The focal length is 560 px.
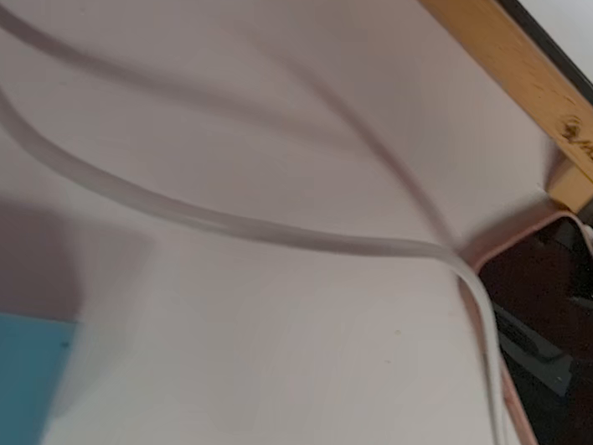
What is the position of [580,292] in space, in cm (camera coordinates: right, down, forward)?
(13.3, 3.2, 24.4)

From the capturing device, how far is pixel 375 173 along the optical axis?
0.784 ft

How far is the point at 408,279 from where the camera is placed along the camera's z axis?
23.5 centimetres

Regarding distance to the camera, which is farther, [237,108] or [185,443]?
[237,108]

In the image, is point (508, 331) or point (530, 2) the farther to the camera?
point (508, 331)

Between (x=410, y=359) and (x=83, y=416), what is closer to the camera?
(x=83, y=416)

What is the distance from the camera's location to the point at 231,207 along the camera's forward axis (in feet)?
0.728

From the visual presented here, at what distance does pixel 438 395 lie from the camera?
23.1cm

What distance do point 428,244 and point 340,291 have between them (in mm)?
43

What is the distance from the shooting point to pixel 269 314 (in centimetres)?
22.0

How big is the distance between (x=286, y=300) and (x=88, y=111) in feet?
0.301

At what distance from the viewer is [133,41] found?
22.2cm

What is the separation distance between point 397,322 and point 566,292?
83 mm

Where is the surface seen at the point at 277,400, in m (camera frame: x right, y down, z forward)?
(-0.004, 0.059, 0.216)

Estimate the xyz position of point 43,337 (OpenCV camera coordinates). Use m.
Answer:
(-0.057, 0.025, 0.158)

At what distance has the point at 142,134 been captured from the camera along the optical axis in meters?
0.218

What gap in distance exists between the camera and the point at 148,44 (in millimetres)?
223

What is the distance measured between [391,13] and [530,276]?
13.0 centimetres

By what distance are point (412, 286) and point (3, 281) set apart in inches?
5.46

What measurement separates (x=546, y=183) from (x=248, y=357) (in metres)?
0.160

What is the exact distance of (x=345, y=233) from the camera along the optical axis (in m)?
0.231
